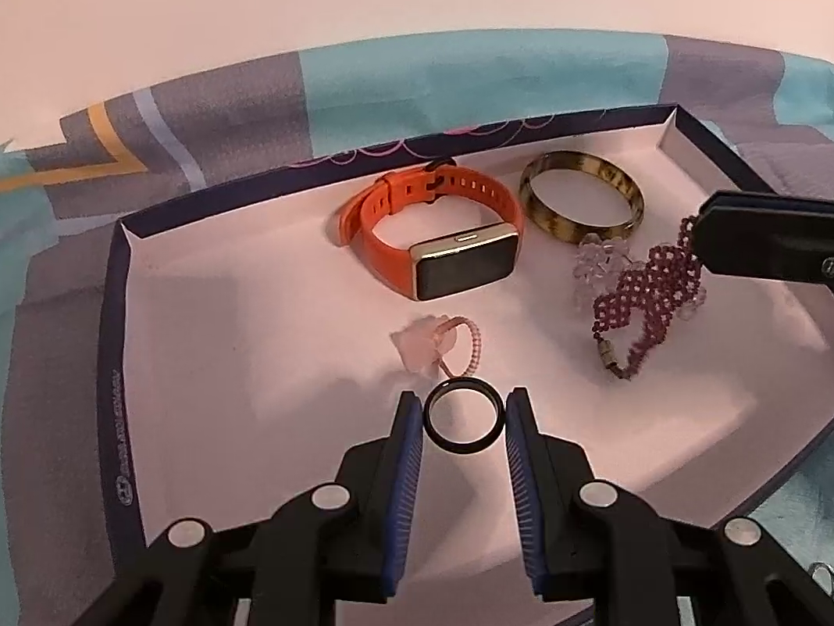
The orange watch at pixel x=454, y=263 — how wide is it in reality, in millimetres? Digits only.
67

